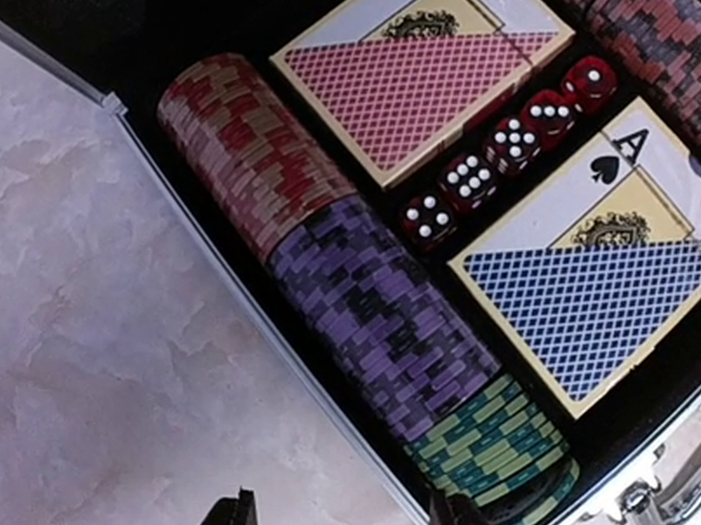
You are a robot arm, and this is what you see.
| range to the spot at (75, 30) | 174 millimeters. |
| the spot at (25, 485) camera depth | 223 millimeters. |
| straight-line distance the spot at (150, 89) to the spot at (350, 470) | 151 millimeters. |
